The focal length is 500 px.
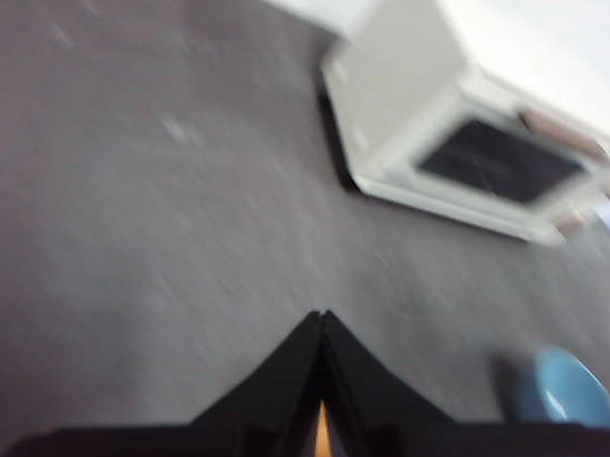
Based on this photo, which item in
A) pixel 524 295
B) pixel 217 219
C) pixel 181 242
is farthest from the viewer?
pixel 524 295

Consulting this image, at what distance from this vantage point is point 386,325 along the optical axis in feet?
1.553

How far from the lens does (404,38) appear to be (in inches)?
20.15

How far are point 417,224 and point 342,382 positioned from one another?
530mm

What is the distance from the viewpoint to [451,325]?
1.727ft

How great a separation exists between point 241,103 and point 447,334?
0.331 m

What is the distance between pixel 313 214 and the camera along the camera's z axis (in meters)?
0.509

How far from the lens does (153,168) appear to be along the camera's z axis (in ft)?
1.410

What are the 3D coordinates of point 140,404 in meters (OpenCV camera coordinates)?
(-0.101, 0.108, 0.315)

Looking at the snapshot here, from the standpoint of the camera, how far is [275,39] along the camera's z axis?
67.9cm

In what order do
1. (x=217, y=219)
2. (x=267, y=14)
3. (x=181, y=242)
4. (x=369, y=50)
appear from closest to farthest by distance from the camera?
1. (x=181, y=242)
2. (x=217, y=219)
3. (x=369, y=50)
4. (x=267, y=14)

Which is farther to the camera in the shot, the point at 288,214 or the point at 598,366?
the point at 598,366

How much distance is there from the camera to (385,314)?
0.481 metres

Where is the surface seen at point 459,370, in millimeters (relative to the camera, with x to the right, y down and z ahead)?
(153, 140, 494)

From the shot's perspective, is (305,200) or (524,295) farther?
(524,295)

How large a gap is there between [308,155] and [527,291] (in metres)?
0.345

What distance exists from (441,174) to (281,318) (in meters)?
0.249

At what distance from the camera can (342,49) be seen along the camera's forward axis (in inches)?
23.88

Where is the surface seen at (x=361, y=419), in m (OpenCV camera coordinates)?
(0.009, 0.030, 0.079)

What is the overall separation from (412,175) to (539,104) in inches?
5.46

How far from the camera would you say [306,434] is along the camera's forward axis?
100 millimetres

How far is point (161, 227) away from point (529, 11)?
0.735 m
